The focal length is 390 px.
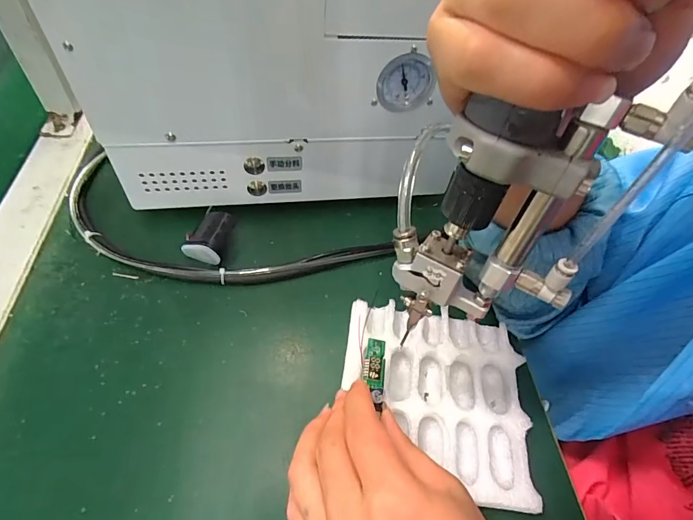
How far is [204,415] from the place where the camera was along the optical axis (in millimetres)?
264

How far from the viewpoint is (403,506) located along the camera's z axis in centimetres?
16.0

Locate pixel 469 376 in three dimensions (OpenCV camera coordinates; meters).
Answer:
(0.092, 0.088, 0.292)

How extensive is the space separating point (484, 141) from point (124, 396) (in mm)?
275

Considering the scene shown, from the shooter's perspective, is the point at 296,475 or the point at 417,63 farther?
the point at 417,63

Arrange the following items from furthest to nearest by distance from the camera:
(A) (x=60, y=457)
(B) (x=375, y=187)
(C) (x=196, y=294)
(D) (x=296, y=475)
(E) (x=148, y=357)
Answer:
(B) (x=375, y=187), (C) (x=196, y=294), (E) (x=148, y=357), (A) (x=60, y=457), (D) (x=296, y=475)

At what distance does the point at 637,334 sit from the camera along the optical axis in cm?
25.1

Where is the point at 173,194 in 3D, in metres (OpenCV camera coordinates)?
(-0.152, -0.057, 0.349)

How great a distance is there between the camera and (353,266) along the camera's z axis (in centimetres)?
35.4

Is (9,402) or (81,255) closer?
(9,402)

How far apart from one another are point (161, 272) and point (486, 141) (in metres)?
0.281

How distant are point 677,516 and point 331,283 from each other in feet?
0.908

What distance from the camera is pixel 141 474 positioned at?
0.239 metres

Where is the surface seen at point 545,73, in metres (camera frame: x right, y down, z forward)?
(0.058, -0.054, 0.118)

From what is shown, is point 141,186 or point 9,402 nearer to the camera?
point 9,402

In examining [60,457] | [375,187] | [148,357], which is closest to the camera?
[60,457]

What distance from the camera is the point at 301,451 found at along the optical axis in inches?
8.55

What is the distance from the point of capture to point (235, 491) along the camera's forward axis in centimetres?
23.9

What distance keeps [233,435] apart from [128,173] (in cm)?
22.5

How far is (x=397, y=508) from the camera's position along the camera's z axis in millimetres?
159

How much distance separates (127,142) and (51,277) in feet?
0.425

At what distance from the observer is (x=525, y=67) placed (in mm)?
118

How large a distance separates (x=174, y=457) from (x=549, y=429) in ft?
0.862
